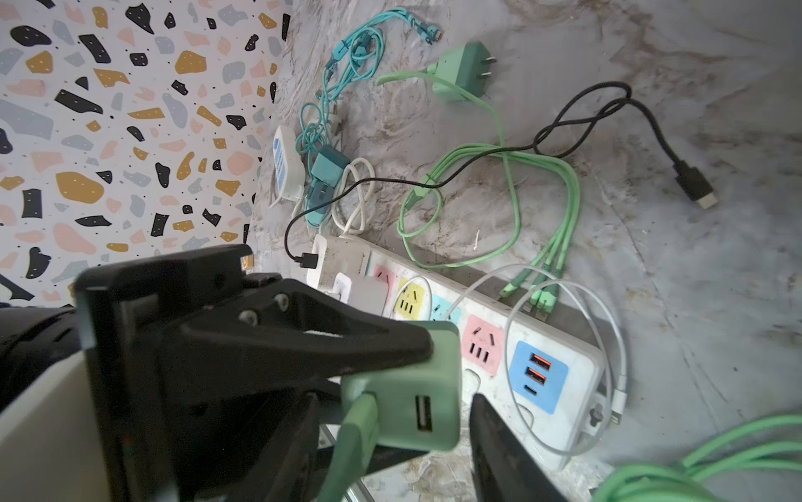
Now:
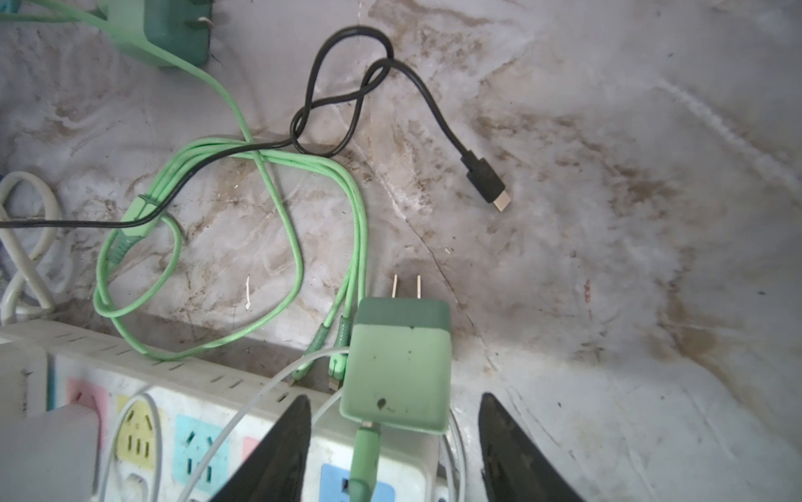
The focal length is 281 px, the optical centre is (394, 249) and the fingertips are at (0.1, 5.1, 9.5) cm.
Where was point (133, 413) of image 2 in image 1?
[407, 288]
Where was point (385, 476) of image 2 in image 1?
[563, 358]
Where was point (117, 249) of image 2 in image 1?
[410, 202]
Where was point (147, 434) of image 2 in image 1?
[412, 301]
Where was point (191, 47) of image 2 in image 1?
[476, 89]
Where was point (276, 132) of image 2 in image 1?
[519, 140]
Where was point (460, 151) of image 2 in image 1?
[672, 160]
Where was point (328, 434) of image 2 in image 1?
[526, 324]
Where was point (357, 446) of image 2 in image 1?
[546, 336]
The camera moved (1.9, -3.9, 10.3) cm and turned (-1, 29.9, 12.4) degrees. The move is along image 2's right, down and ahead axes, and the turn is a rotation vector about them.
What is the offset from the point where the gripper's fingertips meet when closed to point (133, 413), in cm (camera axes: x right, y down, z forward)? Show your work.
Same point in image 1: (407, 288)
Lens distortion: small
Corrected for the turn = (407, 288) rotated by (1, -29.9, -12.4) degrees = (260, 300)
Parallax in x = 260 - 133 = 127 px
Pixels from centre = 260 - 394 = -134 px
Depth = (focal length · move right - pixels from centre · move ahead) / parallax = (281 · 1.9 - (-134) · 10.3) / 127 = (533.9 - (-1380.2)) / 127 = 1914.1 / 127 = 15.1 cm
Right of the camera ≈ -14.1 cm
Down from the camera ≈ 8.3 cm
Offset = (right, down, depth) - fingertips = (-14.1, 8.3, 15.1) - (0.1, 5.1, 9.5) = (-14.2, 3.2, 5.6) cm
If I closed now, would that point be between the fingertips? no
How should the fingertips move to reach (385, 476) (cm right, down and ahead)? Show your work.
Same point in image 1: (563, 358)
Lens distortion: small
Corrected for the turn = (563, 358) rotated by (1, -29.9, -12.4) degrees = (415, 318)
Parallax in y = 318 - 476 = -158 px
Pixels from centre = 318 - 249 = 69 px
Depth = (focal length · move down - pixels from centre · move ahead) / parallax = (281 · (-3.9) - 69 · 10.3) / (-158) = (-1095.9 - 710.7) / (-158) = -1806.6 / (-158) = 11.4 cm
Right of the camera ≈ -0.4 cm
Down from the camera ≈ 8.6 cm
Offset = (right, down, depth) - fingertips = (-0.4, 8.6, 11.4) - (0.1, 5.1, 9.5) = (-0.5, 3.5, 1.9) cm
If I closed now, would that point be between the fingertips? no
